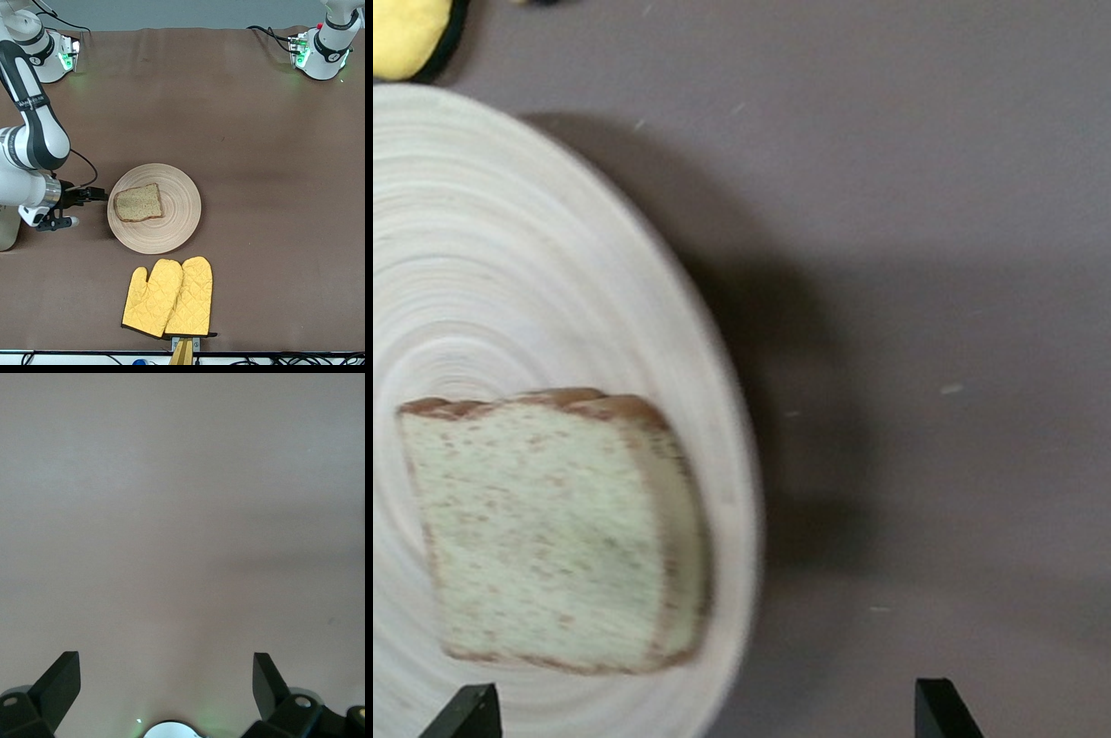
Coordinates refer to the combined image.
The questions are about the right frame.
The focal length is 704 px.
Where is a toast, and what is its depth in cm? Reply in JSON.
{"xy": [551, 536], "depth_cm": 26.8}
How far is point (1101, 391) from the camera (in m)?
0.22
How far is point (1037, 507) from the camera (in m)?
0.23
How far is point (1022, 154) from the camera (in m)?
0.21
